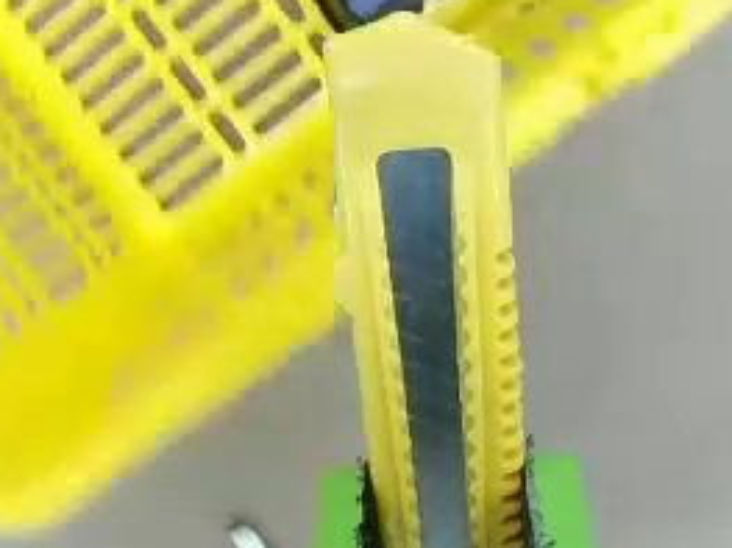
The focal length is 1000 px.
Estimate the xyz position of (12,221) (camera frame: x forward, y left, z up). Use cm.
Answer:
(35.5, 13.1, 1.9)

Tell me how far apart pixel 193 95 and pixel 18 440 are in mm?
191

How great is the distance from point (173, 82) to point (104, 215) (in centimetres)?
6.5

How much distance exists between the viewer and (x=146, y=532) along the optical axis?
0.475m

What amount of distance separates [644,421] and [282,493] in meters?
0.173

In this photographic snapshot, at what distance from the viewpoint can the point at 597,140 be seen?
0.424m

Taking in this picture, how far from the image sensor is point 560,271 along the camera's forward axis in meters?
0.438

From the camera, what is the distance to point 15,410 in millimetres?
296

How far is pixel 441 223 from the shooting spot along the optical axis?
0.119 meters

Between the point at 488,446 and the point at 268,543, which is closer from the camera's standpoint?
the point at 488,446

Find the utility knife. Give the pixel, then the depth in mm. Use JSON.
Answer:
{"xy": [424, 354], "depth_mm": 126}

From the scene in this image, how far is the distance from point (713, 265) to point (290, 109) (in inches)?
7.89

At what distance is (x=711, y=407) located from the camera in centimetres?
44.8

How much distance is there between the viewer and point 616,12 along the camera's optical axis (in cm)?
23.9

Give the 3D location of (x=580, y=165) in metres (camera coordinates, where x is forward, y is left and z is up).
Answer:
(0.427, -0.093, 0.047)

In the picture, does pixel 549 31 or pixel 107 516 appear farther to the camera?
pixel 107 516

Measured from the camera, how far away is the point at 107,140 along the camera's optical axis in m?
0.427
